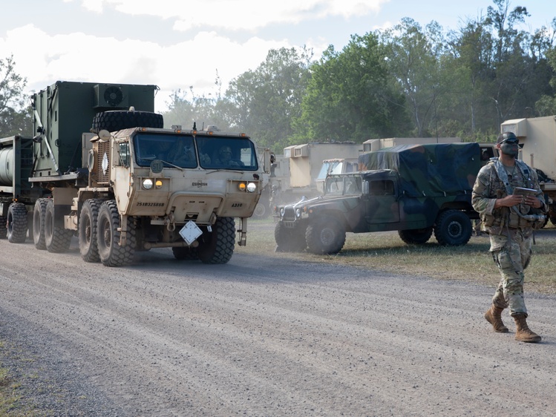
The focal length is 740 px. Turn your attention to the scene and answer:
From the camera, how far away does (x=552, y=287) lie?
11171 mm

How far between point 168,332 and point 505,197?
3.72 m

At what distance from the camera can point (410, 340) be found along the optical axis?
7.21m

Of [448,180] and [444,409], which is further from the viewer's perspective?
[448,180]

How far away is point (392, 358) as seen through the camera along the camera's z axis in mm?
6518

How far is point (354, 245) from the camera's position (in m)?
18.9

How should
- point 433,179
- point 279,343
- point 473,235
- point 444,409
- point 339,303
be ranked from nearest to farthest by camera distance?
point 444,409, point 279,343, point 339,303, point 433,179, point 473,235

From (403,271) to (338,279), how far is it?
1868mm

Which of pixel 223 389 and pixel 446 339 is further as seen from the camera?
pixel 446 339

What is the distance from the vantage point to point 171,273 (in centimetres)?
1357

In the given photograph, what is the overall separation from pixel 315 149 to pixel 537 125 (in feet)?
38.8

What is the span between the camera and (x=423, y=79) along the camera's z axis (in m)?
69.3

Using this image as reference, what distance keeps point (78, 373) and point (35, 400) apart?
0.78 metres

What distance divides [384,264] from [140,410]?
1021 centimetres

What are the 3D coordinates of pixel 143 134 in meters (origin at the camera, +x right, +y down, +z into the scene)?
(-2.51, -1.38, 13.80)

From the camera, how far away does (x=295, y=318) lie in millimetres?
8576

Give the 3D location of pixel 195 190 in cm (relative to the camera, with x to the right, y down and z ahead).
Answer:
(-154, -34, 1385)

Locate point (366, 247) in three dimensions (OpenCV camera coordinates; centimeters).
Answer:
(222, 98, 1849)

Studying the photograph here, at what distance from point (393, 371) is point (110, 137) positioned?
9.81 m

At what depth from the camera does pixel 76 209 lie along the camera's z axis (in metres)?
16.3

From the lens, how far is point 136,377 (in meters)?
6.03

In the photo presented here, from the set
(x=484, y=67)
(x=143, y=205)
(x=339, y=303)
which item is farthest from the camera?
(x=484, y=67)

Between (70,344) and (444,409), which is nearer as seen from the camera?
(444,409)
